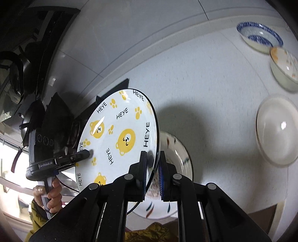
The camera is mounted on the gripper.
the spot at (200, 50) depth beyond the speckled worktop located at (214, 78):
2 inches
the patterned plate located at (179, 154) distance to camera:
9 inches
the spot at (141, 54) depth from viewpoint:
17 inches
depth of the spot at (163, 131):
11 inches
